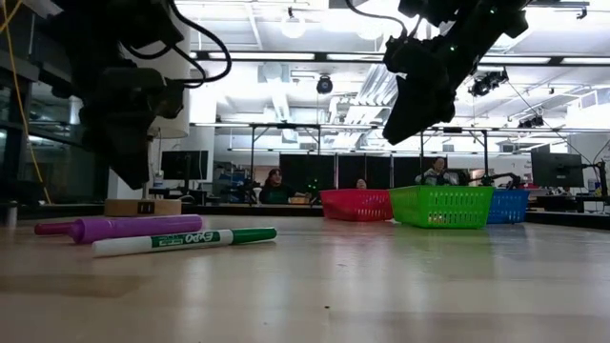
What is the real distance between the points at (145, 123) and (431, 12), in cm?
37.5
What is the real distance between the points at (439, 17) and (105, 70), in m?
0.398
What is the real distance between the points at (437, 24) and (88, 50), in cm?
43.0
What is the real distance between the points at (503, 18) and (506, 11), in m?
0.007
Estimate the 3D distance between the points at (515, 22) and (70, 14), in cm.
51.4
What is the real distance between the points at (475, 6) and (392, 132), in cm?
18.1
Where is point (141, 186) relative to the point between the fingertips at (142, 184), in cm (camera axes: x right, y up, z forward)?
-0.7, -0.3, 1.1
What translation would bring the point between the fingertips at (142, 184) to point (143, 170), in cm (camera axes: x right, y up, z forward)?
0.9, 1.6, -1.4
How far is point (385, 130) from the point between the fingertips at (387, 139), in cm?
2.5
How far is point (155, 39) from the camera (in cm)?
36.7
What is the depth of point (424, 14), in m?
0.408
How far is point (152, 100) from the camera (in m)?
0.383
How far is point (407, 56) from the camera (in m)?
0.345
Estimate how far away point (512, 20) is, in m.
0.379
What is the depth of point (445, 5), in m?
0.386
